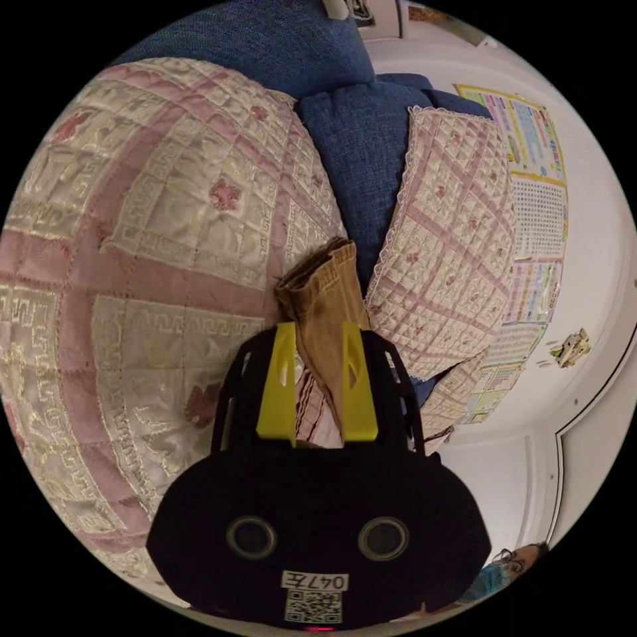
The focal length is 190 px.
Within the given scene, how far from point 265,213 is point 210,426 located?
0.313 metres

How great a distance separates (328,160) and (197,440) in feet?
2.317

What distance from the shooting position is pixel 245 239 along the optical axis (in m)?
0.233

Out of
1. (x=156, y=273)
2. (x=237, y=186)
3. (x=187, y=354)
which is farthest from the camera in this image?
(x=237, y=186)

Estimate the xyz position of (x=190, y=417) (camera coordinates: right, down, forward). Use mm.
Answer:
(-134, 97, 151)

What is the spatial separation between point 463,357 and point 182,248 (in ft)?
4.820

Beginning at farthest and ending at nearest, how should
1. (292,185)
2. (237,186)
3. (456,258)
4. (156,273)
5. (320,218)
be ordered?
1. (456,258)
2. (320,218)
3. (292,185)
4. (237,186)
5. (156,273)

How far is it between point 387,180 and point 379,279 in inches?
13.40

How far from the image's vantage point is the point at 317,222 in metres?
0.434

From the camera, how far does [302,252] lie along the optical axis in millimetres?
369

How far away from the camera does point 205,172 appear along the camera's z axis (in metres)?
0.157

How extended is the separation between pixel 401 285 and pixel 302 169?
0.509m

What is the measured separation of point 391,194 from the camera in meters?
0.454

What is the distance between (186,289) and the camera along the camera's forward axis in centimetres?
16.0

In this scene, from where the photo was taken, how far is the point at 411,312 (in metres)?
0.728

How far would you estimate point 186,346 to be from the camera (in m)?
0.160

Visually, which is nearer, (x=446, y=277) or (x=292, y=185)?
(x=292, y=185)

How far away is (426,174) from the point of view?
41.0 cm

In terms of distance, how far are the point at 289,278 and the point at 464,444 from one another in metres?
4.881

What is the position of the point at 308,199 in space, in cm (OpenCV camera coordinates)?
(-2.6, -30.3, 39.5)

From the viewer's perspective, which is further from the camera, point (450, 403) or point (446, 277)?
point (450, 403)

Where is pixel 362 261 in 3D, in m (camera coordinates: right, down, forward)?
(0.158, -0.228, 0.652)

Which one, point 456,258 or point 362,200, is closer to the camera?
point 362,200
